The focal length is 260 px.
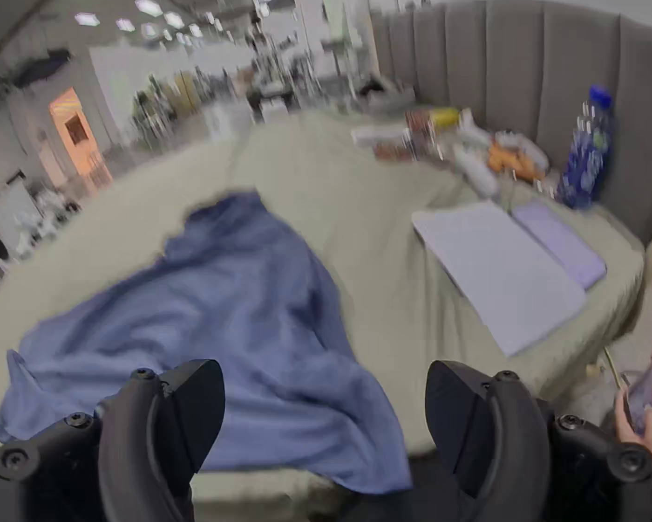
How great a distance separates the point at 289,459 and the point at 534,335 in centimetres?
25.6

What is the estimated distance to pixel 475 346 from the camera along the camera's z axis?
221mm

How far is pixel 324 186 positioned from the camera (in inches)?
18.94

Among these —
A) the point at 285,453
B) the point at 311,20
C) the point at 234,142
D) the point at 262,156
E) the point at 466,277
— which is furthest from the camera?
the point at 311,20

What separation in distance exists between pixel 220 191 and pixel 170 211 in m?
0.132

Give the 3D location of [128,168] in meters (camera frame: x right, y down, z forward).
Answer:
(-3.382, -1.544, 3.532)

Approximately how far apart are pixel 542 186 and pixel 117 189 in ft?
4.424

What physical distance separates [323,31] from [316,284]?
246.91 inches

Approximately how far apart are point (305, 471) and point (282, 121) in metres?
1.036

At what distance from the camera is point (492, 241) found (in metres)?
0.308

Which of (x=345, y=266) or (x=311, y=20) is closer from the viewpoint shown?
(x=345, y=266)

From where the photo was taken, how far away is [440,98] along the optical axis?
651mm

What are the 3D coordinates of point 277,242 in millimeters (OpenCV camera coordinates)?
(-67, -26, 360)

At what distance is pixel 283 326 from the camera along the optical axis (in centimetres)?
26.2

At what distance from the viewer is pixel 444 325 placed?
0.245 m

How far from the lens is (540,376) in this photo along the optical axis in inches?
7.06

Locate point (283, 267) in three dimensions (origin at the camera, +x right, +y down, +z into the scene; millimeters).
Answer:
(-53, 8, 325)

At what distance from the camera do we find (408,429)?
183 millimetres

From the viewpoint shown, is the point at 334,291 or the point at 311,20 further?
the point at 311,20

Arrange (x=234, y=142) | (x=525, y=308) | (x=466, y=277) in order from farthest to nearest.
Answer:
(x=234, y=142), (x=466, y=277), (x=525, y=308)

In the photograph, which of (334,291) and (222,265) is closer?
(334,291)

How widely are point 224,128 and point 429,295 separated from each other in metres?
4.276

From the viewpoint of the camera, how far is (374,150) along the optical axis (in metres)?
0.564
